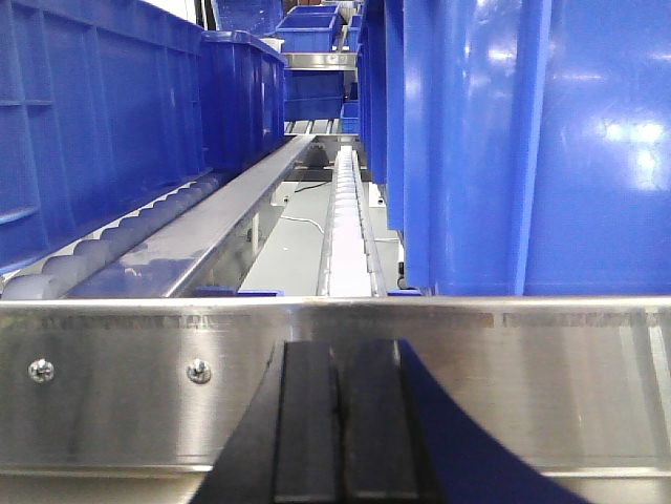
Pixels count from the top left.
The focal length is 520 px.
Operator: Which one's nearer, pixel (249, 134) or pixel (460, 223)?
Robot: pixel (460, 223)
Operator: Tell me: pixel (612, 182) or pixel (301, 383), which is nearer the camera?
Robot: pixel (301, 383)
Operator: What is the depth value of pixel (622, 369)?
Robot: ~20.2 cm
